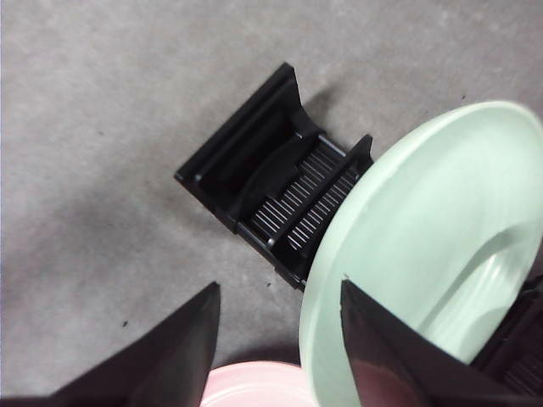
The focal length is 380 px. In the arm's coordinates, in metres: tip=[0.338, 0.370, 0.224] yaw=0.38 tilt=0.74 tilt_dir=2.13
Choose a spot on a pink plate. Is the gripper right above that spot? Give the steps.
Pink plate: at (251, 383)
Spot straight below the gripper: (295, 306)
Error right in the image ≈ -0.045 m
Error up in the image ≈ -0.041 m
Image right, in the arm's axes = (cos(yaw), sin(yaw)) = (cos(0.38), sin(0.38)) = (0.929, 0.371)
Image up, in the arm's axes = (-sin(yaw), cos(yaw)) = (-0.371, 0.929)
Move = error right × image right + error up × image up = -0.045 × (0.929, 0.371) + (-0.041) × (-0.371, 0.929) = (-0.027, -0.055) m
New position = tip + move = (0.338, 0.370) + (-0.027, -0.055) = (0.311, 0.315) m
Length of the move = √((-0.027)² + (-0.055)²) = 0.061 m
Lined up (within 0.02 m)? 0.061 ≥ 0.02, so no
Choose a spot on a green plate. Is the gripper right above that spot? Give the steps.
Green plate: at (436, 232)
Spot straight below the gripper: (295, 306)
Error right in the image ≈ 0.079 m
Error up in the image ≈ 0.049 m
Image right, in the arm's axes = (cos(yaw), sin(yaw)) = (cos(0.38), sin(0.38)) = (0.929, 0.371)
Image up, in the arm's axes = (-sin(yaw), cos(yaw)) = (-0.371, 0.929)
Move = error right × image right + error up × image up = 0.079 × (0.929, 0.371) + 0.049 × (-0.371, 0.929) = (0.055, 0.075) m
New position = tip + move = (0.338, 0.370) + (0.055, 0.075) = (0.393, 0.445) m
Length of the move = √(0.055² + 0.075²) = 0.093 m
Lined up (within 0.02 m)? 0.093 ≥ 0.02, so no
